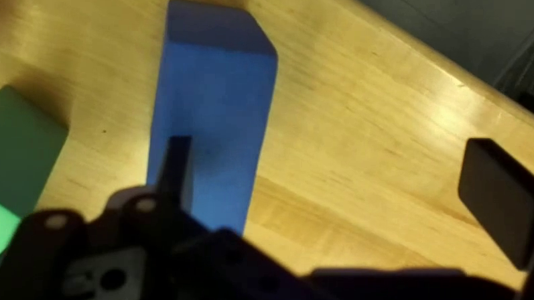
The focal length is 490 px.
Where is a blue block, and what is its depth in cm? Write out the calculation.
Location: (220, 91)
Edge pixels: (154, 108), (266, 124)
Apparent size = √((266 - 154)² + (124 - 108)²) = 113 px
True size ≈ 3.7 cm
Depth = focal length × true size / apparent size = 490 × 3.7 / 113 = 16.0 cm
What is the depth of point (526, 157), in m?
0.271
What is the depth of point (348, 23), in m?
0.232
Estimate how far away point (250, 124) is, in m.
0.161
